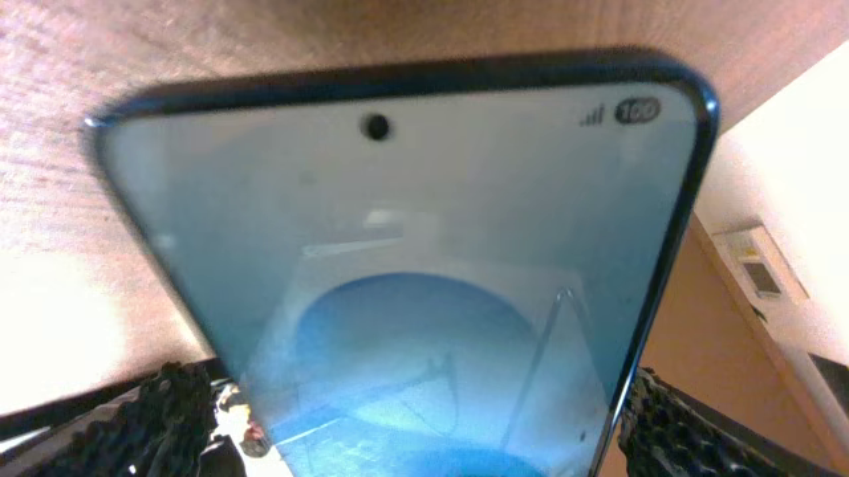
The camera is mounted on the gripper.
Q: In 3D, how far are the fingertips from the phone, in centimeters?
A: 4.4
